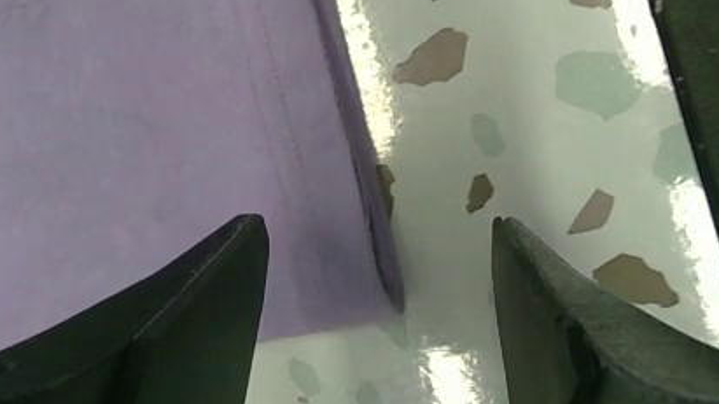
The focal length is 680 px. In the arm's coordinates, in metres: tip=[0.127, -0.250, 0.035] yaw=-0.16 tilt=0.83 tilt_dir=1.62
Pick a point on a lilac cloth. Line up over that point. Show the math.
Lilac cloth: pixel (91, 76)
Going straight down, the gripper lands at: (405, 208)
Gap right in the image ≈ -0.090 m
Gap up in the image ≈ 0.034 m
Image right, in the arm's axes = (cos(yaw), sin(yaw)) = (cos(-0.16), sin(-0.16)) = (0.987, -0.159)
Image up, in the arm's axes = (-sin(yaw), cos(yaw)) = (0.159, 0.987)
Move = gap right · image right + gap up · image up = -0.090 · (0.987, -0.159) + 0.034 · (0.159, 0.987) = (-0.083, 0.048) m
New position = tip + move = (0.127, -0.250) + (-0.083, 0.048) = (0.044, -0.202) m
Length of the move = √((-0.083)² + 0.048²) = 0.096 m
Lined up already (within 0.02 m)? 0.096 ≥ 0.02, so no
